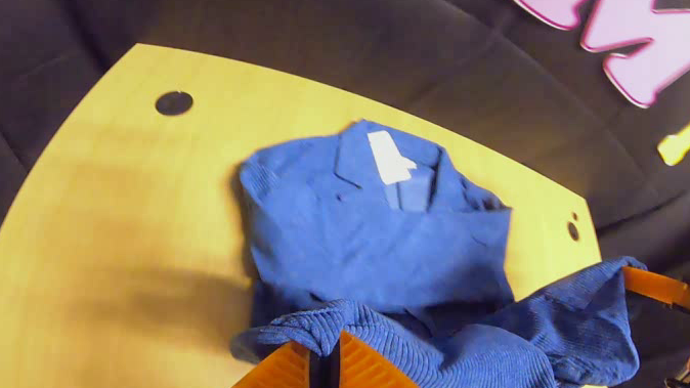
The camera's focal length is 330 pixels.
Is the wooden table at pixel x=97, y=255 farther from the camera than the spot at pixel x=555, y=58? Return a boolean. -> false
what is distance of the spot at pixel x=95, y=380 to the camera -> about 20.0 cm
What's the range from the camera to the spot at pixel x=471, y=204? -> about 51.3 cm
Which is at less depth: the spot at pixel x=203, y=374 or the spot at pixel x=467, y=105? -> the spot at pixel x=203, y=374
